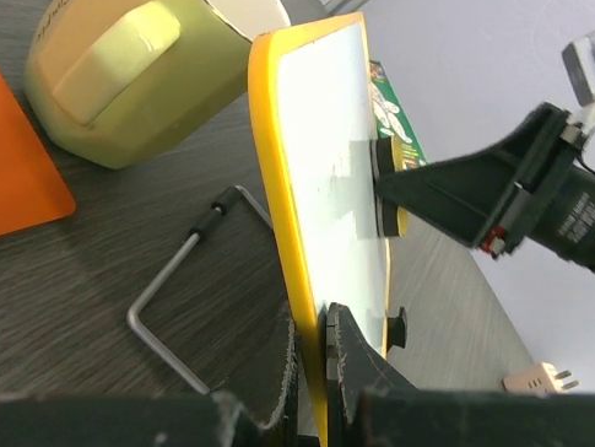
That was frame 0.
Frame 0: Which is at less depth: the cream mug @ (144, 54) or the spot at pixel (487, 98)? The nearer one is the cream mug @ (144, 54).
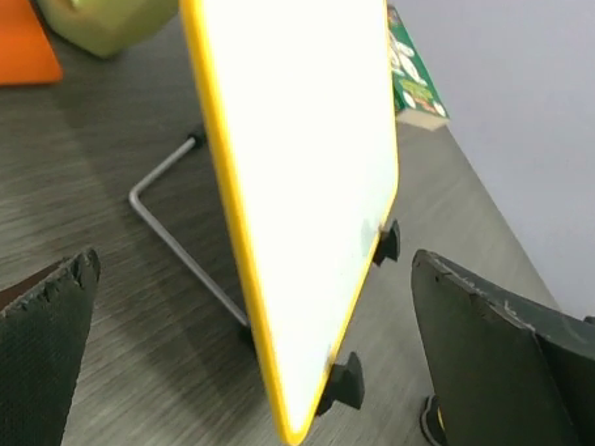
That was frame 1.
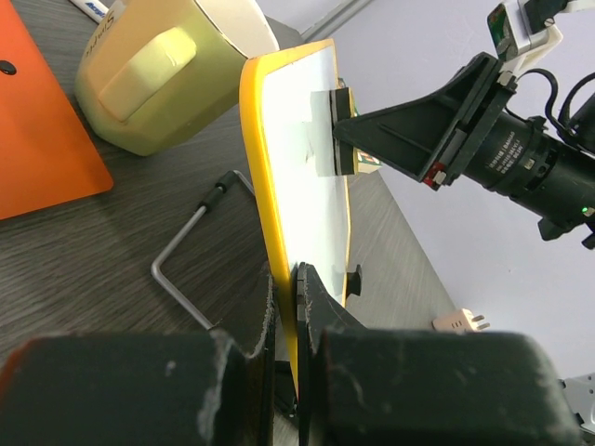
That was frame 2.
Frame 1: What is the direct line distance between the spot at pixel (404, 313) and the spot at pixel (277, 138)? The distance is about 0.268 m.
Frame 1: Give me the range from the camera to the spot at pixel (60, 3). The spot at pixel (60, 3) sits about 0.254 m away.
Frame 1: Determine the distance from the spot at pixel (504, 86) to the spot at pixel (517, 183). Roughly 0.148 m.
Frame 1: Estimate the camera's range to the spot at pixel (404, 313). Depth: 0.430 m.
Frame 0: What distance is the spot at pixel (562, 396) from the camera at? The camera is 0.034 m from the spot at pixel (562, 396).
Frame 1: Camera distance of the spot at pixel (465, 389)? Somewhere near 0.115 m.
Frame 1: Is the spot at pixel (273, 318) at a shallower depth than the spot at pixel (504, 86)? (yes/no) yes
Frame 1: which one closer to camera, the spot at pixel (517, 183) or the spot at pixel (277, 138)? The spot at pixel (277, 138) is nearer.
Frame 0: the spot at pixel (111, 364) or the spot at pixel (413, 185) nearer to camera The spot at pixel (111, 364) is the nearer one.
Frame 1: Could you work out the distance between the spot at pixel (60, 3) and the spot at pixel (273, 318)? roughly 0.196 m
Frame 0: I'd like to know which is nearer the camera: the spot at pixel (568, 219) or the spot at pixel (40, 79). The spot at pixel (40, 79), it seems.
